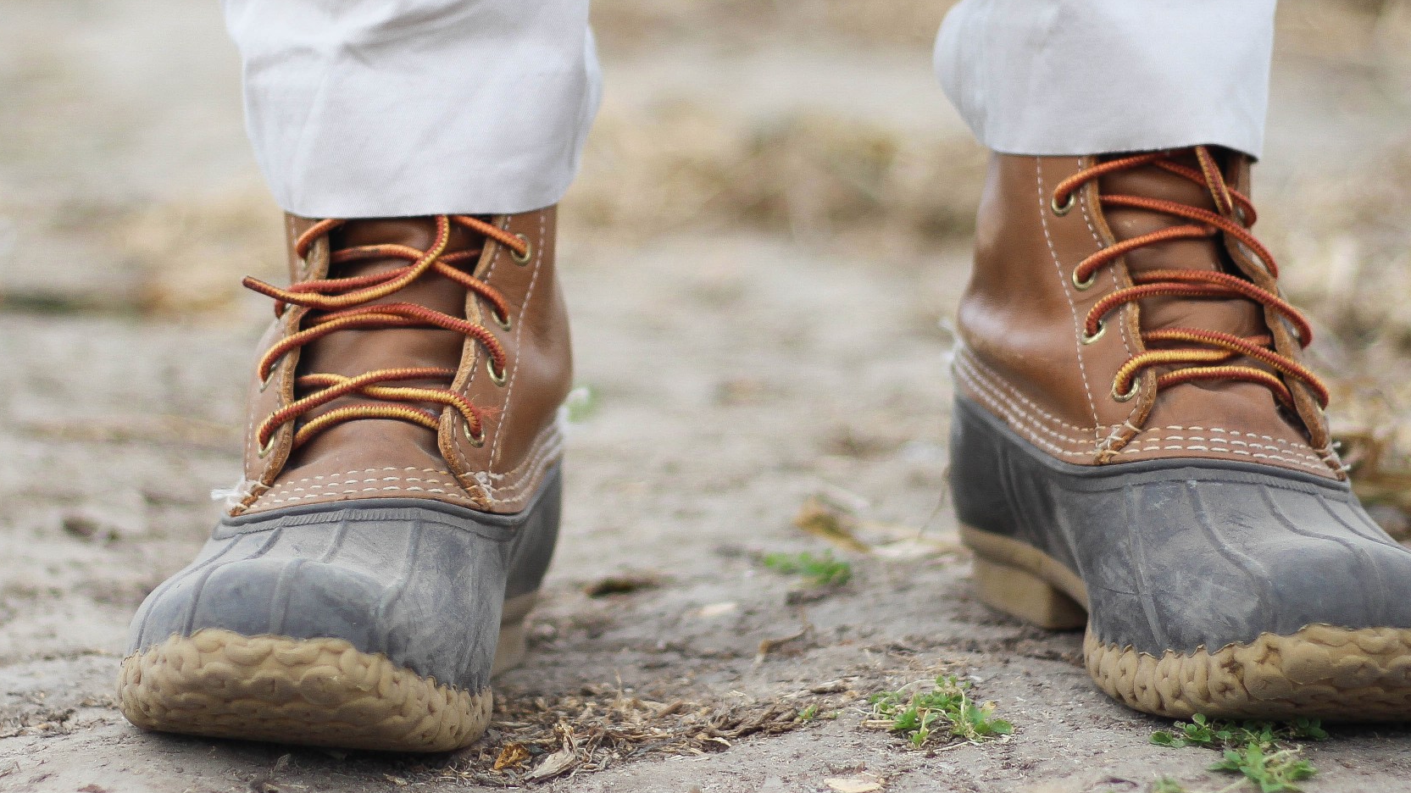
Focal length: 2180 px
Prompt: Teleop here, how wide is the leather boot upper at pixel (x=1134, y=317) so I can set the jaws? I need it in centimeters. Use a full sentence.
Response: The true width of the leather boot upper at pixel (x=1134, y=317) is 11.6 cm.

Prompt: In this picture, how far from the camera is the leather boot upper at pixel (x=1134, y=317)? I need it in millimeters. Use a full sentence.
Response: In this image, the depth of the leather boot upper at pixel (x=1134, y=317) is roughly 720 mm.

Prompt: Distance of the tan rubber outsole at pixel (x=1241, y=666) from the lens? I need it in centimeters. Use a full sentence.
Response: The camera is separated from the tan rubber outsole at pixel (x=1241, y=666) by 64.4 cm.

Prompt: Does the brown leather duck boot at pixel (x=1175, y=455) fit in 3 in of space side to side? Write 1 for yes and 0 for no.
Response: 0

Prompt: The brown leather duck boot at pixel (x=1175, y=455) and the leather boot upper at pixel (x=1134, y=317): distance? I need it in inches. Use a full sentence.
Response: The real-world distance between the brown leather duck boot at pixel (x=1175, y=455) and the leather boot upper at pixel (x=1134, y=317) is approximately 1.9 in.

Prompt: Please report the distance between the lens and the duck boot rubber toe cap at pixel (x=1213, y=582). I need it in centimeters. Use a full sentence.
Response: In this image, the depth of the duck boot rubber toe cap at pixel (x=1213, y=582) is roughly 65.9 cm.

